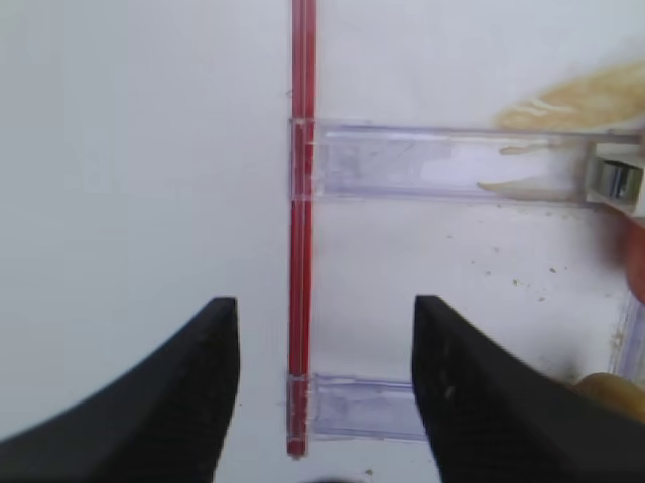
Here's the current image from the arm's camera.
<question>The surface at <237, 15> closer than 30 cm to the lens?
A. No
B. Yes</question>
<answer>B.</answer>
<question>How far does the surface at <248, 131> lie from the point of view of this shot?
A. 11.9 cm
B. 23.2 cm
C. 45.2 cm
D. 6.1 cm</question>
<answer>B.</answer>
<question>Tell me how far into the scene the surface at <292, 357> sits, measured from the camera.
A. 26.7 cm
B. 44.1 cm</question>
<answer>A.</answer>
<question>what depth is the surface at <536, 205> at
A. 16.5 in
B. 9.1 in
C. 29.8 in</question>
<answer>B.</answer>
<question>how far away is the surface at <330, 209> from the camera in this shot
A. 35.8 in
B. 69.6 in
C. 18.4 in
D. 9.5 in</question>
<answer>D.</answer>
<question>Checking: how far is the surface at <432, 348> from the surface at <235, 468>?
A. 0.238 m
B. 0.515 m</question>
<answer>A.</answer>
